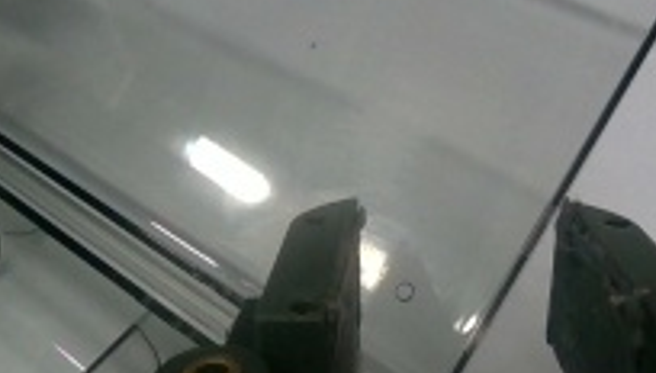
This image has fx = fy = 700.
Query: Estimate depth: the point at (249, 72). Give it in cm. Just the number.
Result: 22
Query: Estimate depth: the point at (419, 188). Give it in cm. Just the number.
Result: 18
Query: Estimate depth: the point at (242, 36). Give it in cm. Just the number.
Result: 23
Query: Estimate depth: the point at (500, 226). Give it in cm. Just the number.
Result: 17
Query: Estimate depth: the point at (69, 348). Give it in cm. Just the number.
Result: 16
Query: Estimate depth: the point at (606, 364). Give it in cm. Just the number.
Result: 8
